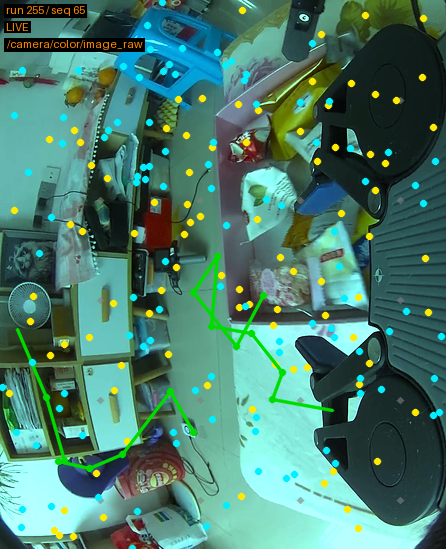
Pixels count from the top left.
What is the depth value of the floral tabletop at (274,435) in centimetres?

25 centimeters

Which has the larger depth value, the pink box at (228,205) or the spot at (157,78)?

the spot at (157,78)

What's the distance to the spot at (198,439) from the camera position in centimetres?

89 centimeters

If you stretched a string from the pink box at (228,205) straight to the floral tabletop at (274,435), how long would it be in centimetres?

26 centimeters

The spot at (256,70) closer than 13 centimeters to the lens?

no

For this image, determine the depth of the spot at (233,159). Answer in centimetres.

27 centimeters

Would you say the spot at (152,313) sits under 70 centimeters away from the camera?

no

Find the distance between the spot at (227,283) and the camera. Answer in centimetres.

25 centimeters

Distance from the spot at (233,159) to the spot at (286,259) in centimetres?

13 centimeters

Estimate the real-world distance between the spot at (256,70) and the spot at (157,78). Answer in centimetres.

120 centimeters

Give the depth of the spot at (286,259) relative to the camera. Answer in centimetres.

25 centimeters

